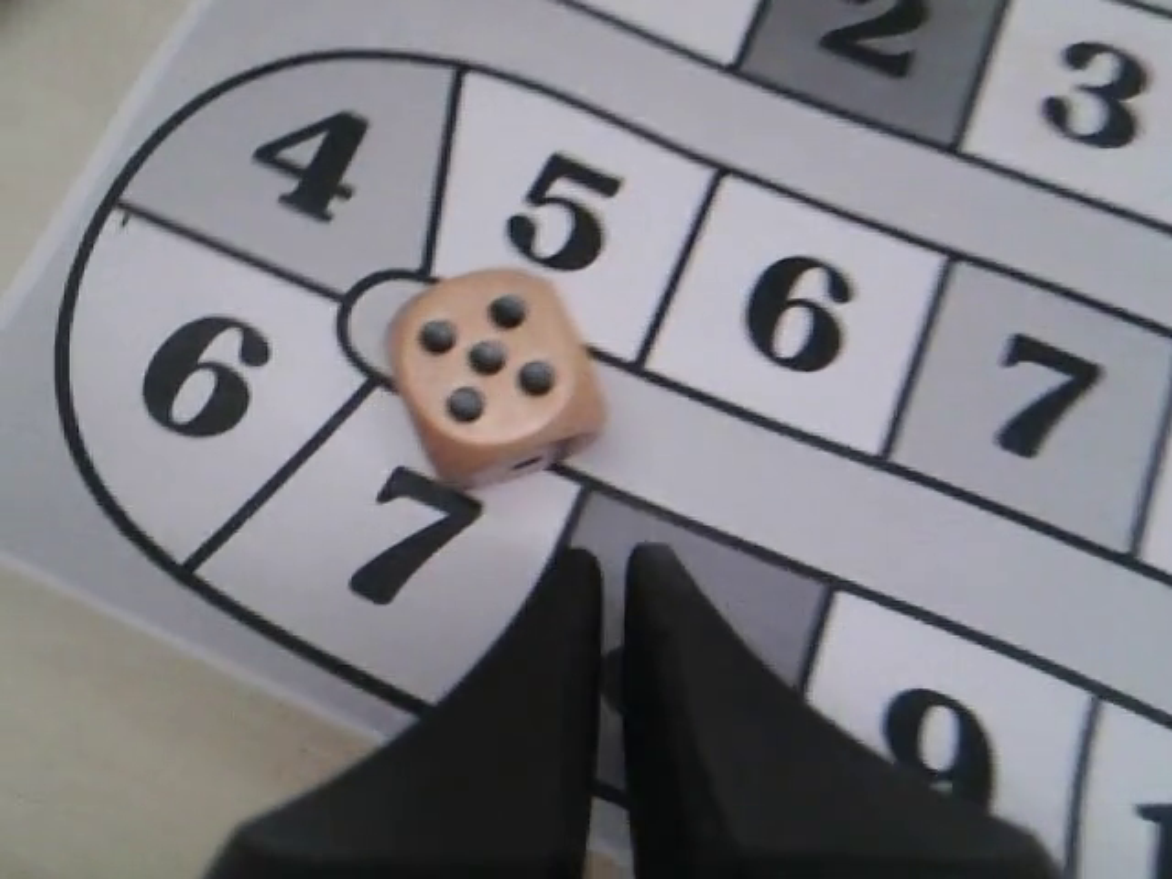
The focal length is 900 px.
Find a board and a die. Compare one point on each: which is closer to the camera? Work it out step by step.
Board: pixel (852, 242), depth ≈ 17.4 cm
Die: pixel (489, 358), depth ≈ 13.7 cm
Compare the depths: 13.7 < 17.4
Closer: die
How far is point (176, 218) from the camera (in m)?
0.169
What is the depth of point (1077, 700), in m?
0.154
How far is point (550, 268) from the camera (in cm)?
17.0
